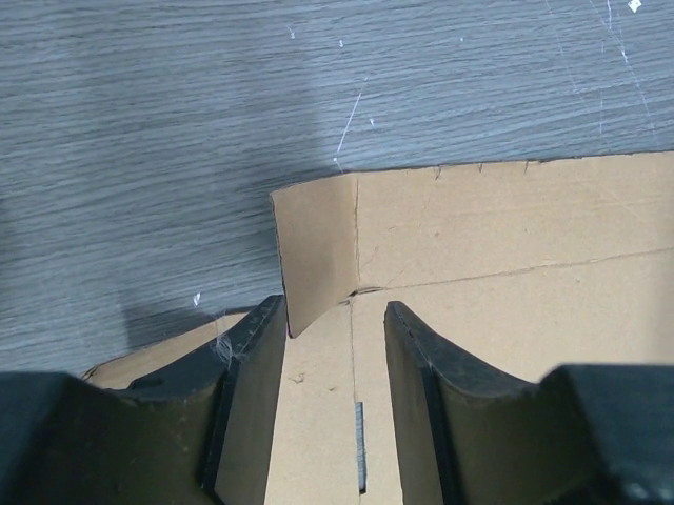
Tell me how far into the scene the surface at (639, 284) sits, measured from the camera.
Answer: 25.2 centimeters.
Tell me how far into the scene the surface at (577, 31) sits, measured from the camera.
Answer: 20.1 centimeters.
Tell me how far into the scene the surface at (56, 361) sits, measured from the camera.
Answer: 17.3 centimeters.
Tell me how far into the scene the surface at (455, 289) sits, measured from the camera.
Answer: 21.7 centimeters.
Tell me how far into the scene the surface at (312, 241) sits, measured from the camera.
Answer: 18.7 centimeters.
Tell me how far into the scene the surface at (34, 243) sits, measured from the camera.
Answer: 16.0 centimeters.
